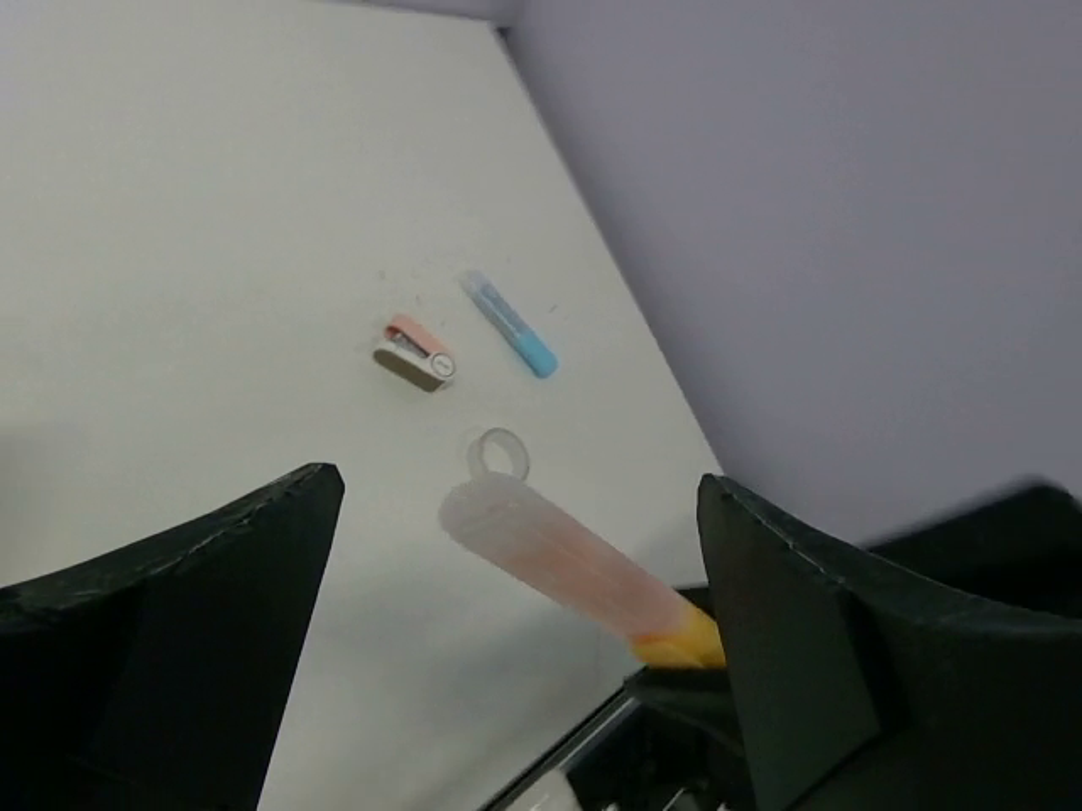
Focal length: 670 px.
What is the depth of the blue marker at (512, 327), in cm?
61.9
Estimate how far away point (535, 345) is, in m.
0.61
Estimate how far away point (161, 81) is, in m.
0.51
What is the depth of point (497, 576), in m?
0.52
